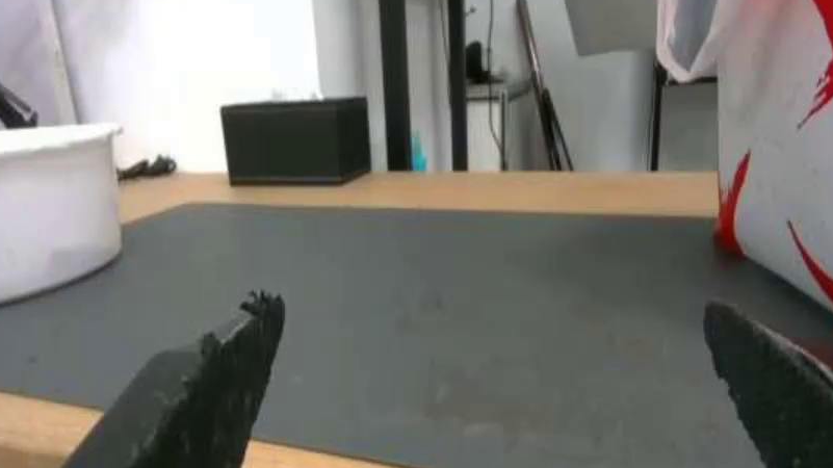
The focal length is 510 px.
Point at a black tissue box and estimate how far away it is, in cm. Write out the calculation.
Pixel: (278, 141)
Endpoints: (225, 146), (368, 139)
Apparent span = √((368 - 225)² + (146 - 139)²) = 143 px
Physical span ≈ 22.6 cm
Depth = focal length × physical span / apparent span = 510 × 22.6 / 143 = 80.6 cm
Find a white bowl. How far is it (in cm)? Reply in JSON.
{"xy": [35, 190], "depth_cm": 40.6}
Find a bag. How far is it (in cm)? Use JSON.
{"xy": [826, 40], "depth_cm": 25.0}
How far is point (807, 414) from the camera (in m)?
0.093
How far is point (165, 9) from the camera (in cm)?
92.3
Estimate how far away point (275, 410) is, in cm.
28.4
